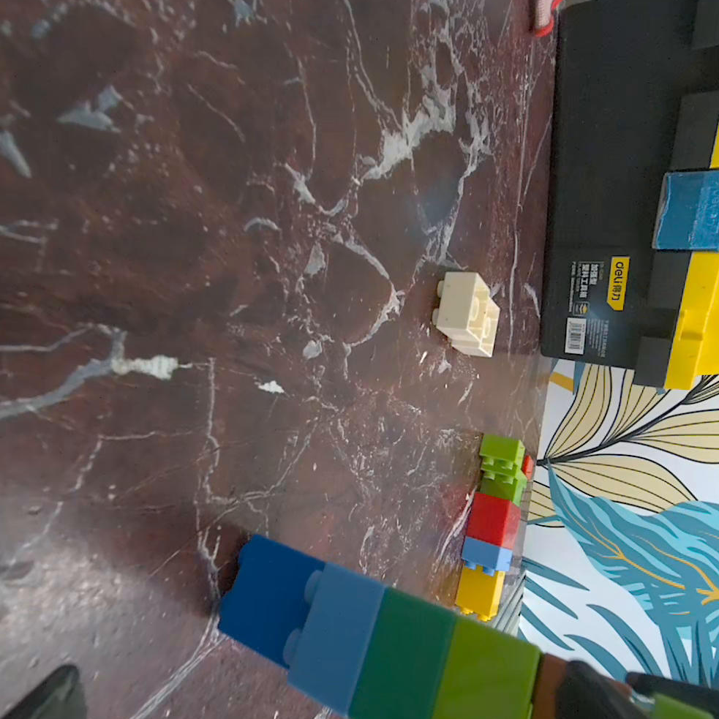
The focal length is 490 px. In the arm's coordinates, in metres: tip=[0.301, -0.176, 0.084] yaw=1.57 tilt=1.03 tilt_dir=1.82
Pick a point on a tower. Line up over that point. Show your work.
Tower: pixel (378, 660)
Spot straight below the gripper: (103, 571)
Error right in the image ≈ 0.029 m
Error up in the image ≈ -0.016 m
Image right, in the arm's axes = (cos(yaw), sin(yaw)) = (cos(1.57), sin(1.57)) = (0.001, 1.000)
Image up, in the arm's axes = (-sin(yaw), cos(yaw)) = (-1.000, 0.001)
Move = error right × image right + error up × image up = 0.029 × (0.001, 1.000) + (-0.016) × (-1.000, 0.001) = (0.016, 0.029) m
Goal = tip + move = (0.301, -0.176) + (0.016, 0.029) = (0.317, -0.147) m
Distance to move = √(0.016² + 0.029²) = 0.033 m
Lined up before moving (within 0.02 m)? 0.033 ≥ 0.02, so no
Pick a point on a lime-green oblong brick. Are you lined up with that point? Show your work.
Lime-green oblong brick: pixel (685, 718)
Spot straight below the gripper: (103, 571)
Error right in the image ≈ 0.040 m
Error up in the image ≈ -0.010 m
Image right, in the arm's axes = (cos(yaw), sin(yaw)) = (cos(1.57), sin(1.57)) = (0.001, 1.000)
Image up, in the arm's axes = (-sin(yaw), cos(yaw)) = (-1.000, 0.001)
Move = error right × image right + error up × image up = 0.040 × (0.001, 1.000) + (-0.010) × (-1.000, 0.001) = (0.010, 0.040) m
Goal = tip + move = (0.301, -0.176) + (0.010, 0.040) = (0.311, -0.136) m
Distance to move = √(0.010² + 0.040²) = 0.041 m
Lined up (within 0.02 m)? 0.041 ≥ 0.02, so no
